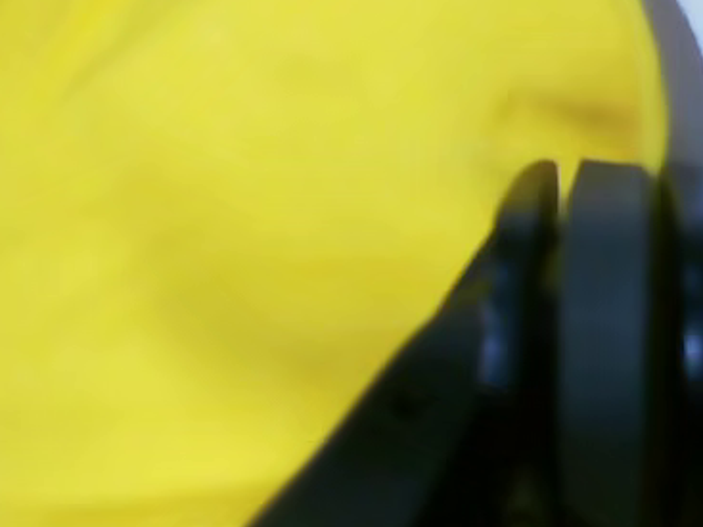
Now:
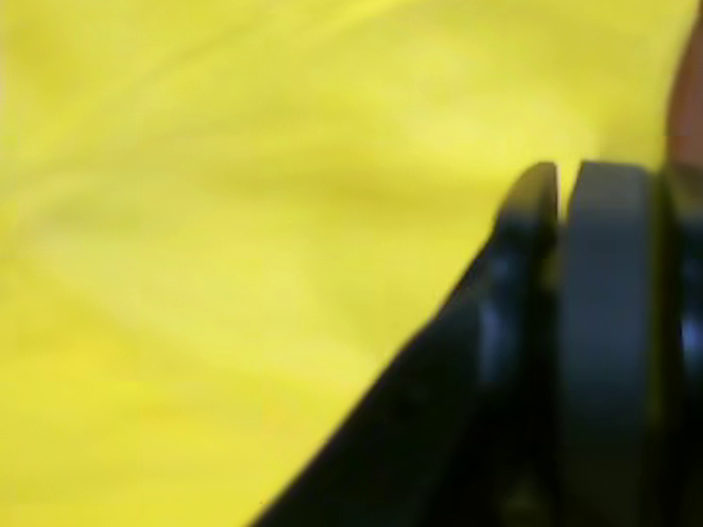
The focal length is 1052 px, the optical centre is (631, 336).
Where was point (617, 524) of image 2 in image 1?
on the gripper
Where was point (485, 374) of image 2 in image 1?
on the gripper
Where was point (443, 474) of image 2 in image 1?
on the gripper
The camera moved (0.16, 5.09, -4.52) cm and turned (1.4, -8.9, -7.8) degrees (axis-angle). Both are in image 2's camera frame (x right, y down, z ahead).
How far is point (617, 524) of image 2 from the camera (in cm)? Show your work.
Same point in image 1: it moves with the camera, so can't triangulate
Depth by eye ≈ 9.2 cm
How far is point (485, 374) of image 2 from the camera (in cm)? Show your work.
Same point in image 1: it moves with the camera, so can't triangulate
Depth by eye ≈ 8.7 cm
